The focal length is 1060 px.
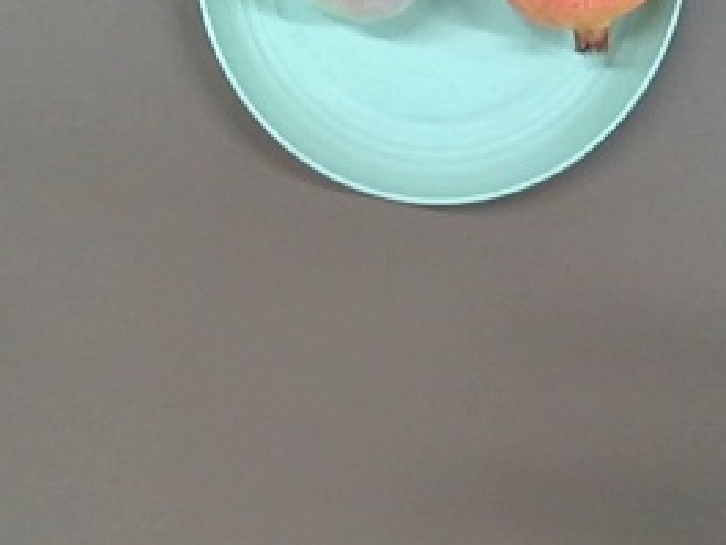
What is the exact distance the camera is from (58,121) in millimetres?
536

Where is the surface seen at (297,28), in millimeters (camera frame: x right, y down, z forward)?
(-31, -116, 517)

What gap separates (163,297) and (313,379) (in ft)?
0.29

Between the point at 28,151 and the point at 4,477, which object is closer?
the point at 28,151

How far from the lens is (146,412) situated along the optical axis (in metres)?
0.57

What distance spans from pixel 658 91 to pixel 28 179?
31.7 centimetres

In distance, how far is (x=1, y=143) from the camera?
53.9 centimetres

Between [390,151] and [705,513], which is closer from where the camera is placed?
[390,151]

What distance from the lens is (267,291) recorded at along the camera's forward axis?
0.55 metres

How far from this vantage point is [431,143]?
1.726 ft

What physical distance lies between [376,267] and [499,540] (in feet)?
0.56

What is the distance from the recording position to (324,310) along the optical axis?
553mm

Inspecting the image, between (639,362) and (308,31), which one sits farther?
(639,362)

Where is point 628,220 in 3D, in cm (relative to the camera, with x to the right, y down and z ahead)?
(13.5, -2.6, 53.8)

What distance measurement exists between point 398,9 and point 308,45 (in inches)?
2.44

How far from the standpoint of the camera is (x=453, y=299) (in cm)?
55.0

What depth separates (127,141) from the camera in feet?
1.76

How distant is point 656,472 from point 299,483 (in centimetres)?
19.4

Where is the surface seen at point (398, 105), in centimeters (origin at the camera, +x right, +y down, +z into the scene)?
(1.8, -8.1, 52.5)

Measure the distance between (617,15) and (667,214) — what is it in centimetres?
11.6

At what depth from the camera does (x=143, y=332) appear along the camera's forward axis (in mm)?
559
